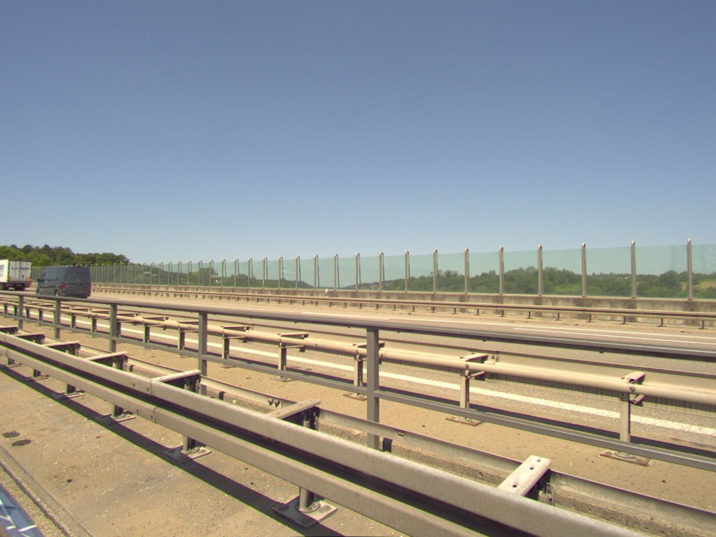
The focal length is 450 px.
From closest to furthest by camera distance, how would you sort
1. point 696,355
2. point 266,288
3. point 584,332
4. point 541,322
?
point 696,355
point 584,332
point 541,322
point 266,288

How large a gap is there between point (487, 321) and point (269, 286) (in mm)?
20436

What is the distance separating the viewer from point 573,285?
2153 centimetres

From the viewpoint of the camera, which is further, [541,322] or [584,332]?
[541,322]

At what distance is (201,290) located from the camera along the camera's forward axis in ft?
139

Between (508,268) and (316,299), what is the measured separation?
12.9 meters

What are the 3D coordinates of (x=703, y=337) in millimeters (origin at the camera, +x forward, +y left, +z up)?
(15652, -11815, -2286)

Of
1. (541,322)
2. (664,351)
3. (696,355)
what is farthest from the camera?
(541,322)

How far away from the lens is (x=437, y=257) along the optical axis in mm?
26258

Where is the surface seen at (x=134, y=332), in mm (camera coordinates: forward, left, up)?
(12414, 6299, -1762)

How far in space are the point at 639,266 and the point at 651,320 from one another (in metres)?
2.33

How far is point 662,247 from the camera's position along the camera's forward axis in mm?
19574

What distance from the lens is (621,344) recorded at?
1221 centimetres

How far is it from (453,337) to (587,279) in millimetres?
11612

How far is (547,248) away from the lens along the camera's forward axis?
74.6ft

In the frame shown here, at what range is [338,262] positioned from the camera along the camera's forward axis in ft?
103

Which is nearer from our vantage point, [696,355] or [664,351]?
[696,355]

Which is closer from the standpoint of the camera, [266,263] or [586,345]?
[586,345]

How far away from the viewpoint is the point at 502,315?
23480mm

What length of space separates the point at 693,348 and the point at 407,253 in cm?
1696

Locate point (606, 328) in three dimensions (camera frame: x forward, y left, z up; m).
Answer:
(18.04, -9.84, -2.33)

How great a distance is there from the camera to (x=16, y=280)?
54.6 metres

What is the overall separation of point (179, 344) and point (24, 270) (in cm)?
5980
